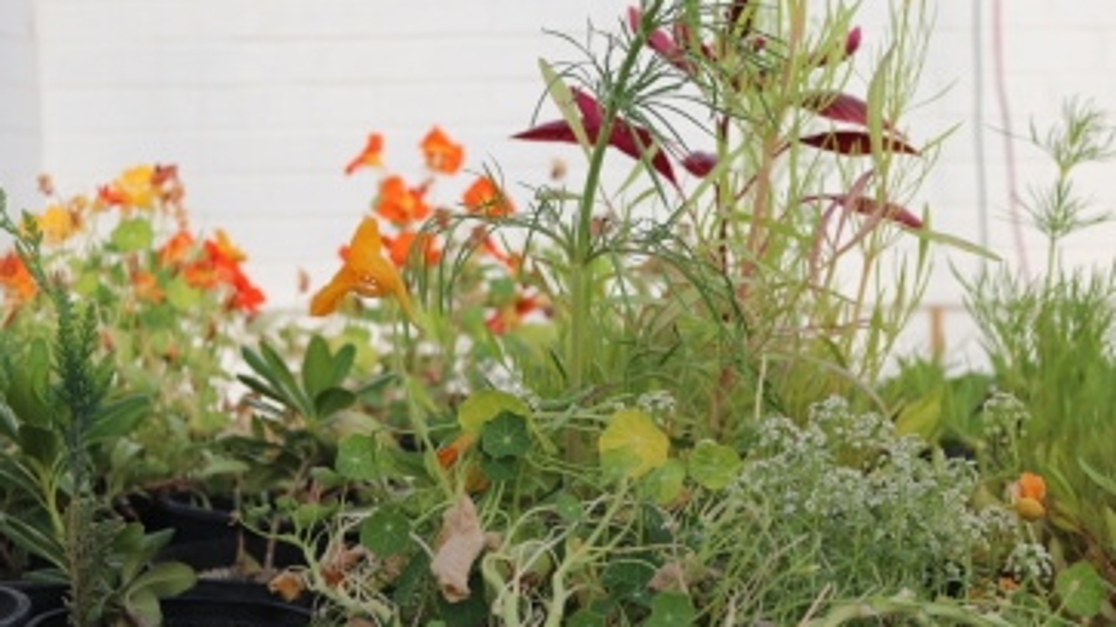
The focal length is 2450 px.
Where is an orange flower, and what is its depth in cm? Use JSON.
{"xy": [364, 275], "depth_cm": 132.8}
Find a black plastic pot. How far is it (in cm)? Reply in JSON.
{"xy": [198, 619], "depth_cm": 144.0}
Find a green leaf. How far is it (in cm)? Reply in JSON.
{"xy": [26, 536], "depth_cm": 139.6}
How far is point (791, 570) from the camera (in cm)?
117.6
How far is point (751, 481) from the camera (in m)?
1.220
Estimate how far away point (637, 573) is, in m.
1.188
